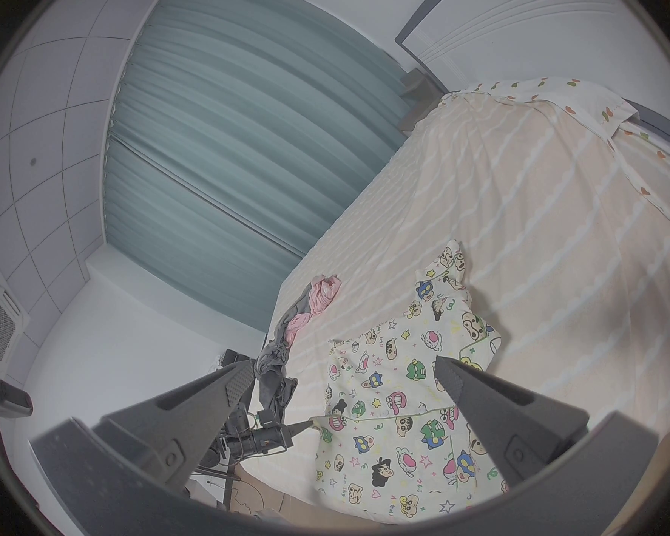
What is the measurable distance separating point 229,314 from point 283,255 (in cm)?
140.9

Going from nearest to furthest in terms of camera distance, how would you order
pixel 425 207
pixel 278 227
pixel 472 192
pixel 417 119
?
pixel 472 192 < pixel 425 207 < pixel 417 119 < pixel 278 227

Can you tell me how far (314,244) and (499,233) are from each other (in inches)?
63.83

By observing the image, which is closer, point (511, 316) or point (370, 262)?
point (511, 316)

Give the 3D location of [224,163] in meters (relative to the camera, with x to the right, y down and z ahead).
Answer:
(-0.905, -0.841, 1.342)

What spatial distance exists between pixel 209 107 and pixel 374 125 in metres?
1.271

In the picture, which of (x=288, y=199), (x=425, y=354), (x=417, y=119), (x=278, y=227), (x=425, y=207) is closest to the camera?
(x=425, y=354)

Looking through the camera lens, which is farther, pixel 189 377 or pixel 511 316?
pixel 189 377

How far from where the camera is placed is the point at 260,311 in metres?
2.479

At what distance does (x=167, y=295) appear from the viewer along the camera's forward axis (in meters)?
2.151

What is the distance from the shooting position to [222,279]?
84.24 inches

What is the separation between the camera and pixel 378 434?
12.90 inches

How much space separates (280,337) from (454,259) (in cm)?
85.1

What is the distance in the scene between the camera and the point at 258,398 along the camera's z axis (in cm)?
94.4

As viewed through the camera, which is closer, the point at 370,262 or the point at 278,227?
the point at 370,262

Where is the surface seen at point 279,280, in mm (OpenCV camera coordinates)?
(-614, 143, 2127)

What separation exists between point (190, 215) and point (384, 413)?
2139mm

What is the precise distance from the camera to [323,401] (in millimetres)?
529

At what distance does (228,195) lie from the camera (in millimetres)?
1515

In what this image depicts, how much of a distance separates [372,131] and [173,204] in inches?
75.67

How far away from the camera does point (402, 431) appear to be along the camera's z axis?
293 millimetres

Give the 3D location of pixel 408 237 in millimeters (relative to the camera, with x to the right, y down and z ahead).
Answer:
(230, -97, 585)

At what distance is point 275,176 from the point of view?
142.8 cm
